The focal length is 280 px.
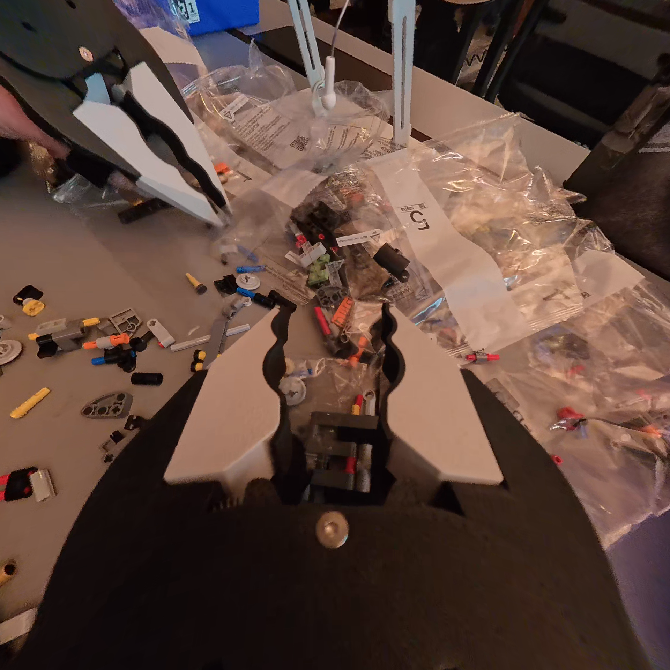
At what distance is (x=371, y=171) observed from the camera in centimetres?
24.4

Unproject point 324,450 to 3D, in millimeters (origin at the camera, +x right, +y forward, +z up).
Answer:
(-6, 161, -66)

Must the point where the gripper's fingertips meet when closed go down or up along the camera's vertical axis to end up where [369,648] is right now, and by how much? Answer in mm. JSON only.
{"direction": "down", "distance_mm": 57}

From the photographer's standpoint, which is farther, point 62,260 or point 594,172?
point 594,172

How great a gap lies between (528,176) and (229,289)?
274 mm

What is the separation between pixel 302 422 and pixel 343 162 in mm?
237

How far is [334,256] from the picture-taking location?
22.0cm

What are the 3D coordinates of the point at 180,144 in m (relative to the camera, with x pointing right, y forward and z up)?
(-0.115, 0.209, 0.142)

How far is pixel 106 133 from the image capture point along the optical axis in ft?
0.572

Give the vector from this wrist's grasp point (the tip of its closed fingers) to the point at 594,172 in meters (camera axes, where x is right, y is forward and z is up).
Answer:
(0.268, 0.138, 0.154)

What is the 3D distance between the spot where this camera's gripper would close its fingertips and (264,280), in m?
0.103

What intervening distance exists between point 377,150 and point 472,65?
7.419ft

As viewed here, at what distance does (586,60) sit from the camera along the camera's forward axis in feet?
2.619

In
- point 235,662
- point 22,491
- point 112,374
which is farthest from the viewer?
point 112,374

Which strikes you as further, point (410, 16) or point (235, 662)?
point (410, 16)

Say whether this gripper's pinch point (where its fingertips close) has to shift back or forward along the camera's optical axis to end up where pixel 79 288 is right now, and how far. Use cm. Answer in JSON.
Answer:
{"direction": "forward", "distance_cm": 6.4}

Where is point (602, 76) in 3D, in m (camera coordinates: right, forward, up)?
(0.755, 0.793, 0.728)

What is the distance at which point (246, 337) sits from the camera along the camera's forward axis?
0.348ft

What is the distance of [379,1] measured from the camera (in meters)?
1.652

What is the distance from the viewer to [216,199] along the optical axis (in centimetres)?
23.6

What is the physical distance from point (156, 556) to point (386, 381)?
0.523 feet

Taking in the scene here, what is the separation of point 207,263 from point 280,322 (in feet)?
0.510

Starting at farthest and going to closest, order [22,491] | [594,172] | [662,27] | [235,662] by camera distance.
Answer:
[662,27] > [594,172] > [22,491] > [235,662]

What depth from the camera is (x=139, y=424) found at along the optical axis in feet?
0.560

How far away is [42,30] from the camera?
149 millimetres

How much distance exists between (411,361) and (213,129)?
0.332 metres

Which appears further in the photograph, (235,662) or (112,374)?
(112,374)
